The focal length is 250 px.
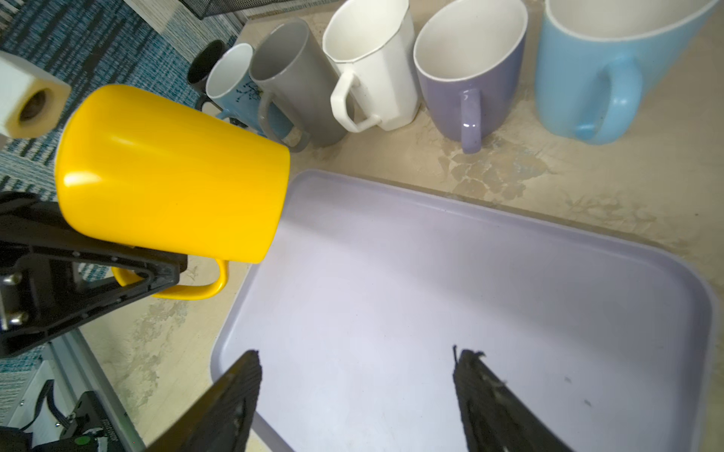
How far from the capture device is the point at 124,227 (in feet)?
0.429

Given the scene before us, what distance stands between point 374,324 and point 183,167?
198 millimetres

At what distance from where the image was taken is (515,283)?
21.0 cm

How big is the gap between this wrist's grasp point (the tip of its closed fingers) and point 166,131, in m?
0.138

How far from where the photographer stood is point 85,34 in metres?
0.454

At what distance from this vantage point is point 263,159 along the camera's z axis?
151 mm

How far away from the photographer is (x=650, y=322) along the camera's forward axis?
0.170 metres

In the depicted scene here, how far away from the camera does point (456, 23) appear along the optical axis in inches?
9.24

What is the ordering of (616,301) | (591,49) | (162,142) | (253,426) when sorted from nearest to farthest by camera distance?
1. (162,142)
2. (591,49)
3. (616,301)
4. (253,426)

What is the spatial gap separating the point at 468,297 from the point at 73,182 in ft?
0.856

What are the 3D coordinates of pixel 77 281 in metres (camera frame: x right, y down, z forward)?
(-0.174, 0.034, 0.157)

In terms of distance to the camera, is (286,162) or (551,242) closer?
(286,162)

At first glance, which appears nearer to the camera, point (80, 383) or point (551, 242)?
point (551, 242)

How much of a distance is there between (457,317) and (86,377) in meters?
0.587

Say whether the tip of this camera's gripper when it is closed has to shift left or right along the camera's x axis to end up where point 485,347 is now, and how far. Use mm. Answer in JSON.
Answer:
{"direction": "right", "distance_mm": 103}

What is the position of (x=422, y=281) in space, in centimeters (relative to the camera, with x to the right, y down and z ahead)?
(6.1, 5.2, 24.2)

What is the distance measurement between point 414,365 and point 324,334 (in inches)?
3.74

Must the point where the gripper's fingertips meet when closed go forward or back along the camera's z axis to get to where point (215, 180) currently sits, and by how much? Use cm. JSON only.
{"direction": "forward", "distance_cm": 4.2}

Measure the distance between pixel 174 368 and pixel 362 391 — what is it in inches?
10.97

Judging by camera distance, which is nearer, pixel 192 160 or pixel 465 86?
pixel 192 160

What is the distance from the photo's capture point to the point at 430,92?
0.225 meters

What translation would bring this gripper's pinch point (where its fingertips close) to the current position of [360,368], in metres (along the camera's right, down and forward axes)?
(0.003, 0.078, 0.146)

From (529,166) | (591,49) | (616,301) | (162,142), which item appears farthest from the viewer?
(529,166)

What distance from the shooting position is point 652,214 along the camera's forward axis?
0.190 meters

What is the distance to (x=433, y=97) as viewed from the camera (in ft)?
0.745

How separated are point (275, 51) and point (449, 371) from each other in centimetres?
36.3

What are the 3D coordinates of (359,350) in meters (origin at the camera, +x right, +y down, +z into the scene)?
(0.001, 0.115, 0.245)
